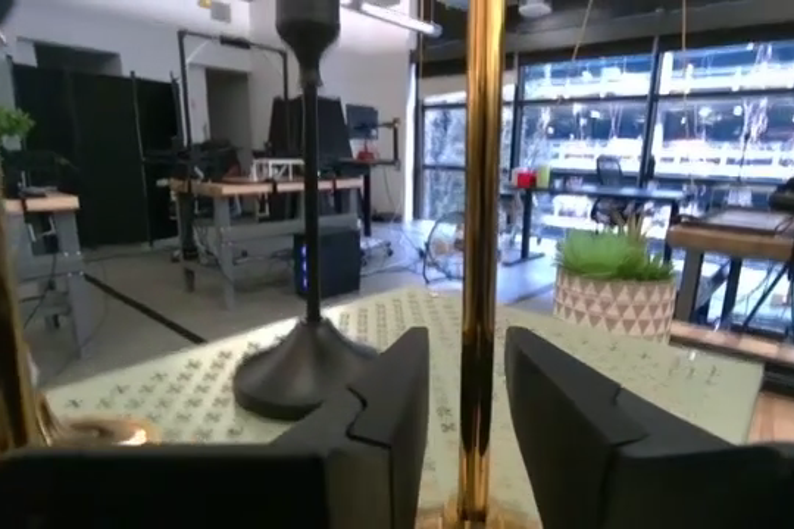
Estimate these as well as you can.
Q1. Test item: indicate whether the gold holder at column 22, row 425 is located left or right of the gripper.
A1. left

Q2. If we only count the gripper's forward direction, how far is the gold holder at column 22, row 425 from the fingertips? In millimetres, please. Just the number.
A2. 16

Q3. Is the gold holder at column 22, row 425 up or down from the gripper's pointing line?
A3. down

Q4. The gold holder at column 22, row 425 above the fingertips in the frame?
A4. no

